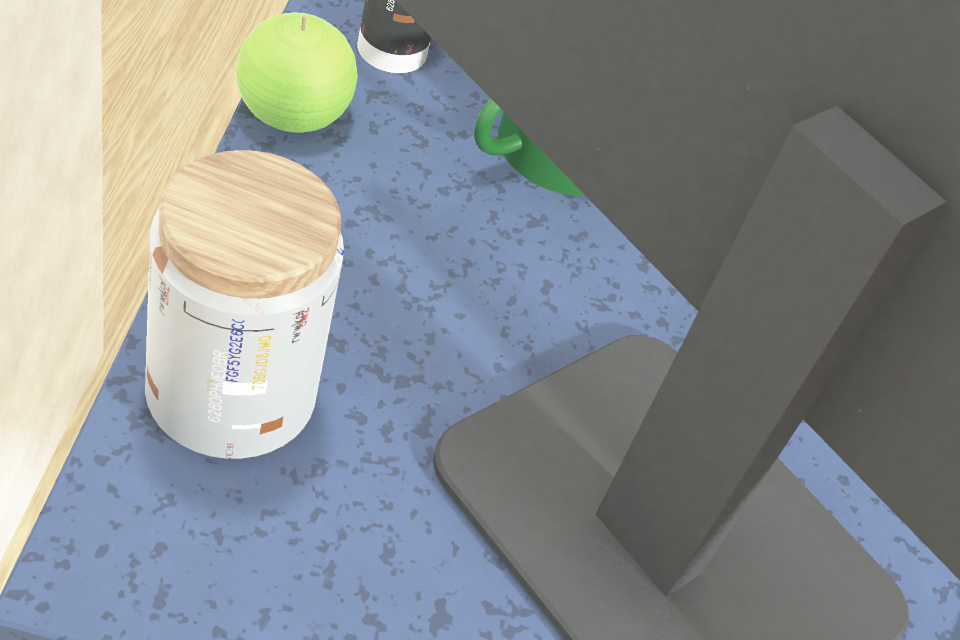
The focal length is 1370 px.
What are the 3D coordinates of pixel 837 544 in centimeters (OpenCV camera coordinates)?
(18.7, 11.8, 71.9)

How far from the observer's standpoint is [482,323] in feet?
2.56

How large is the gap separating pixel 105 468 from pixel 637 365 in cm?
29.3

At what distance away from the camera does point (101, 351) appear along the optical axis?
1.65 metres

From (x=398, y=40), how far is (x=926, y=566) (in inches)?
17.74

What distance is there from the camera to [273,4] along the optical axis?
84.55 inches

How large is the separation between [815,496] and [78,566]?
38.7 cm

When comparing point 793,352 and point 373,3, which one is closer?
point 793,352

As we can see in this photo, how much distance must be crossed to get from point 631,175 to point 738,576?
218 millimetres

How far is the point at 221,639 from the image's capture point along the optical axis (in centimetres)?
62.6

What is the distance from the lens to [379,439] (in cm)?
71.4

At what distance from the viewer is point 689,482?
627 millimetres

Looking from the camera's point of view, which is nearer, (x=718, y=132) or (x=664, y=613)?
(x=718, y=132)

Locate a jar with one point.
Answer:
(240, 301)

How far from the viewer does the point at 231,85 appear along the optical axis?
201.1 centimetres

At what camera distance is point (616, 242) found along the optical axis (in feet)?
2.77

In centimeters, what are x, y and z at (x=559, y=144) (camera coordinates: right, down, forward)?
(3.8, -8.4, 65.3)

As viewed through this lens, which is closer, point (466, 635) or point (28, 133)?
point (466, 635)
